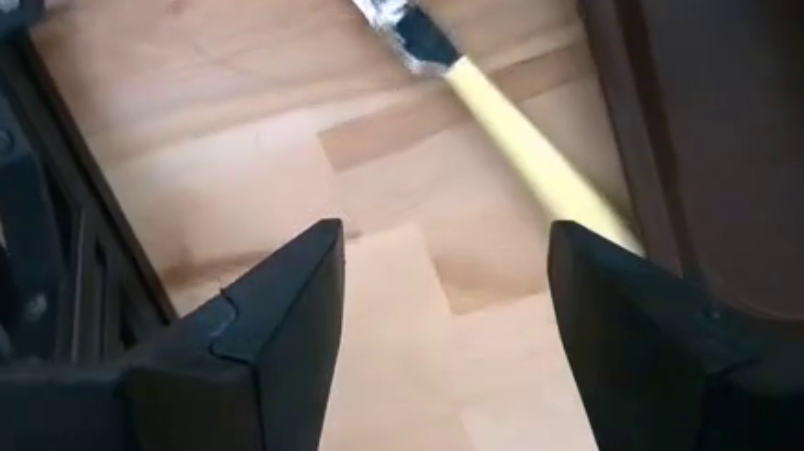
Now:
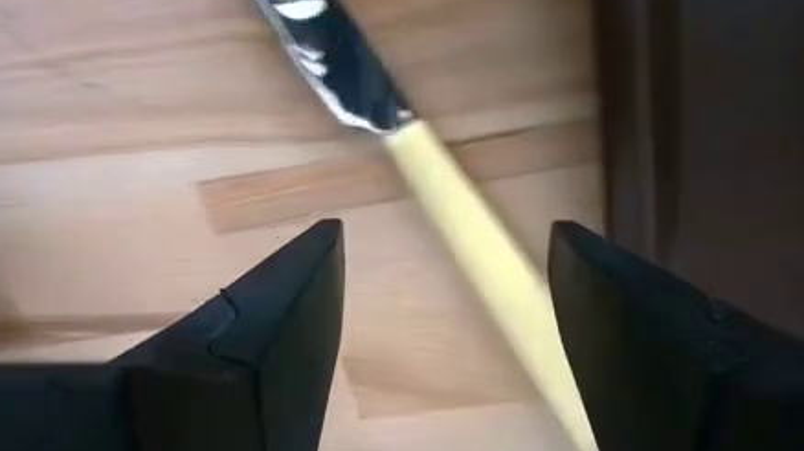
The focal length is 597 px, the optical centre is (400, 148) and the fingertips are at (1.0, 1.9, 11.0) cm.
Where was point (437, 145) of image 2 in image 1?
[484, 79]
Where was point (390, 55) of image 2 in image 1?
[440, 19]
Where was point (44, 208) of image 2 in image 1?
[214, 169]
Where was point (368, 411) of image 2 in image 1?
[459, 306]
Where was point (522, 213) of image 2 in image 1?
[552, 122]
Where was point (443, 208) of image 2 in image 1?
[496, 126]
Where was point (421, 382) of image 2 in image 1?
[498, 274]
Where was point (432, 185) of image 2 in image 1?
[485, 110]
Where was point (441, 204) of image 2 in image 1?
[494, 124]
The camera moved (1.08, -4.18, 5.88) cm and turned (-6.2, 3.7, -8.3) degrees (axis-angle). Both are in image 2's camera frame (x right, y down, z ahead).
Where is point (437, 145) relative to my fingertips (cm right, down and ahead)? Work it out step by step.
Same point in image 1: (484, 79)
Lens distortion: small
Without the rotation = (484, 79) rotated by (6.2, -3.7, 8.3) degrees = (460, 24)
Disparity in y = 24 - 145 = -121 px
Pixels from centre = 24 - 148 = -124 px
Depth = (focal length * move down - pixels from centre * move ahead) / disparity = (597 * (-4.18) - (-124) * 5.88) / (-121) = (-2495.46 - (-729.12)) / (-121) = -1766.34 / (-121) = 14.6 cm
Right of the camera = (x - centre x) * depth / focal length = (437 - 400) * 14.6 / 597 = 0.9 cm
Down from the camera = (y - centre y) * depth / focal length = (145 - 148) * 14.6 / 597 = -0.1 cm
Offset = (right, down, depth) - fingertips = (0.9, -0.1, 14.6) - (1.0, 1.9, 11.0) = (-0.1, -2.0, 3.6) cm
Between the fingers? no
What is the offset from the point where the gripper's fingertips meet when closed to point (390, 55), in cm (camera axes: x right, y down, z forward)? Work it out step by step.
Same point in image 1: (440, 19)
Lens distortion: small
Without the rotation = (440, 19) rotated by (6.2, -3.7, 8.3) degrees = (426, -45)
Disparity in y = -45 - 55 = -100 px
Pixels from centre = -45 - 148 = -193 px
Depth = (focal length * move down - pixels from centre * move ahead) / disparity = (597 * (-4.18) - (-193) * 5.88) / (-100) = (-2495.46 - (-1134.84)) / (-100) = -1360.62 / (-100) = 13.6 cm
Right of the camera = (x - centre x) * depth / focal length = (390 - 400) * 13.6 / 597 = -0.2 cm
Down from the camera = (y - centre y) * depth / focal length = (55 - 148) * 13.6 / 597 = -2.1 cm
Offset = (right, down, depth) - fingertips = (-0.2, -2.1, 13.6) - (1.0, 1.9, 11.0) = (-1.2, -4.0, 2.6) cm
Between the fingers? no
